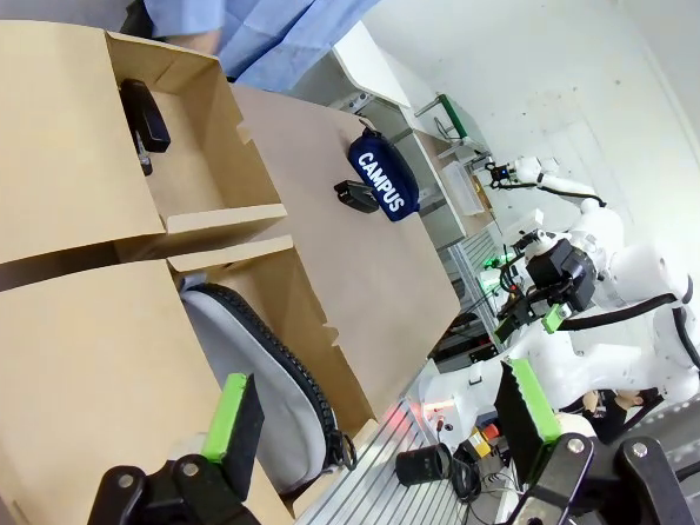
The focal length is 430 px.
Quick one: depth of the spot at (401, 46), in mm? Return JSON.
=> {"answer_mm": 3081}
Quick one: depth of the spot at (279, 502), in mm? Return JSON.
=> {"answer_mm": 309}
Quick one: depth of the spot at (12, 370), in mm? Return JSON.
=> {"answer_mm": 176}
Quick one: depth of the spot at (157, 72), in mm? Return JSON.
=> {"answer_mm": 460}
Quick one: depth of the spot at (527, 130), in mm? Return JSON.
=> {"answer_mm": 3175}
